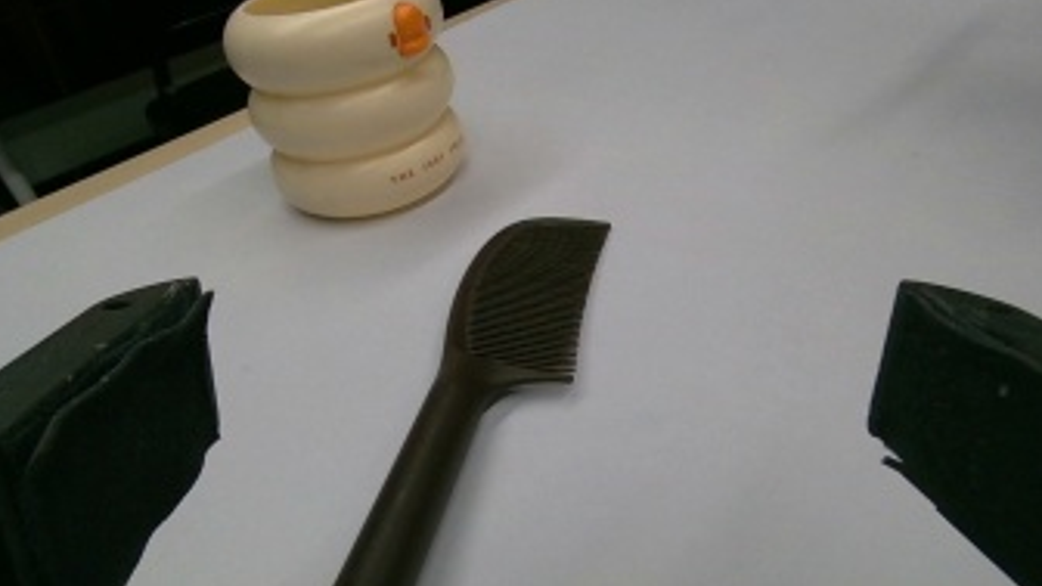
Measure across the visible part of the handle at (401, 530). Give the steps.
Actual size ≈ 1.7 cm
Endpoints: (370, 515), (429, 544)
Size in the image = √((429 − 370)² + (544 − 515)²) = 66 px
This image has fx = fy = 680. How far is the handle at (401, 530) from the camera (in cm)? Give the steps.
Depth = focal length × actual size / size in the image = 680 × 1.7 / 66 = 17.5 cm
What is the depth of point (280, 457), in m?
0.218
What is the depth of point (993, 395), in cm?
7.2
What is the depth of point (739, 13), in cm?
51.2
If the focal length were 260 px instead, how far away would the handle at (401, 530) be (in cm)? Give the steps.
Depth = focal length × actual size / size in the image = 260 × 1.7 / 66 = 6.7 cm
